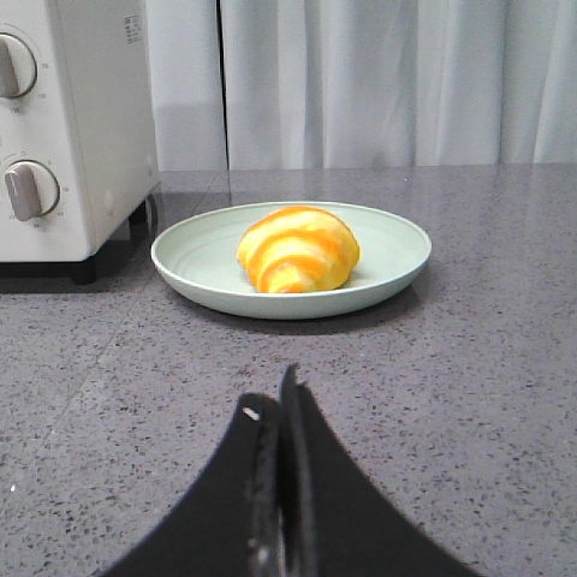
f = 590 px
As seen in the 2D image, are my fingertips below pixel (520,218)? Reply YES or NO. YES
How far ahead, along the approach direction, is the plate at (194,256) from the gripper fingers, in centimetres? 33
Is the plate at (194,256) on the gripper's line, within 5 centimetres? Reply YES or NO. NO
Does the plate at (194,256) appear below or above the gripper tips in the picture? above
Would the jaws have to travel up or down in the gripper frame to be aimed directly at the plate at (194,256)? down
